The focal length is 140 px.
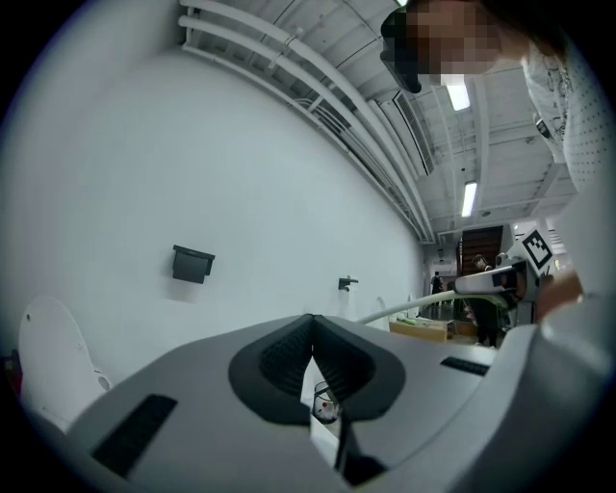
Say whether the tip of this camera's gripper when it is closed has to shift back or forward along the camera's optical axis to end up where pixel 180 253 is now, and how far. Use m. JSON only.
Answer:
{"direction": "forward", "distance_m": 0.358}

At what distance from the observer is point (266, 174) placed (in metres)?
0.851

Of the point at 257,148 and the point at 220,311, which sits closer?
the point at 220,311

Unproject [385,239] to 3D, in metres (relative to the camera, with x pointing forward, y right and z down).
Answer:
(1.948, 1.123, -0.101)

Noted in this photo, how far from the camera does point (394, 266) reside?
6.866ft

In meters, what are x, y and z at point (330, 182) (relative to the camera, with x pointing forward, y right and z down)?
(1.262, 0.212, -0.586)

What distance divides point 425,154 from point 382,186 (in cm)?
74.4

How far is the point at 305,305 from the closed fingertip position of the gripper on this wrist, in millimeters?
904

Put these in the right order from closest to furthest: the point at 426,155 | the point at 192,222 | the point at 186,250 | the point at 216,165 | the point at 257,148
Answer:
the point at 186,250, the point at 192,222, the point at 216,165, the point at 257,148, the point at 426,155

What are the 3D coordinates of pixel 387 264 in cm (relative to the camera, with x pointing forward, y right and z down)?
(191.2, 113.7, 25.8)

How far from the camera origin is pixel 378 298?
123.3cm

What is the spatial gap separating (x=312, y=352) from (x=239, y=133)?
3.676ft

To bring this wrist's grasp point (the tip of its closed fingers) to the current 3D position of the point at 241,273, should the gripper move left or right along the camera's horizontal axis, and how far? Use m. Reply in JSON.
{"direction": "left", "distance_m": 0.351}

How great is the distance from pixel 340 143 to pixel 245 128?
38.33 inches

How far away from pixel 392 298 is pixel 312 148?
7.354 ft

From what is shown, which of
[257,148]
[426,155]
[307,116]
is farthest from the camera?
[426,155]

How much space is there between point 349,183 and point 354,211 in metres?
0.321

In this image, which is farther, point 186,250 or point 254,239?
point 254,239

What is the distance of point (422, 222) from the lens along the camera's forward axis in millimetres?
2757

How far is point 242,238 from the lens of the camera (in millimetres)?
728

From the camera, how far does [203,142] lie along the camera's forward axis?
0.604 m

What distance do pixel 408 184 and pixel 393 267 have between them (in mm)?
1257

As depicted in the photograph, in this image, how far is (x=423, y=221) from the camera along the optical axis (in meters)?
2.742

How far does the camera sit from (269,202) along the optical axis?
850 millimetres

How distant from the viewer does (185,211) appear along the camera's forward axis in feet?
1.823

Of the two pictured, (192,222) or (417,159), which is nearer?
(192,222)

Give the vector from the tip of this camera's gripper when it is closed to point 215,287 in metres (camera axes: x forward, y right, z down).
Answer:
(0.506, -0.451, 0.144)
